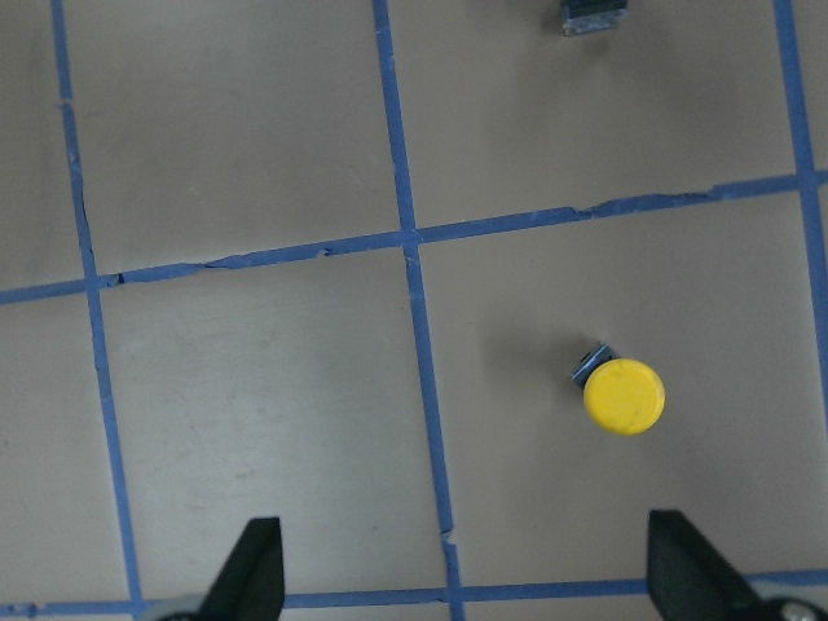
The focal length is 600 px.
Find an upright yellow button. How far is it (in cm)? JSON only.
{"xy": [621, 393], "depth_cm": 30.5}
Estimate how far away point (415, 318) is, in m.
0.397
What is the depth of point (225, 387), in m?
0.423
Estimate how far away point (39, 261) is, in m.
0.446
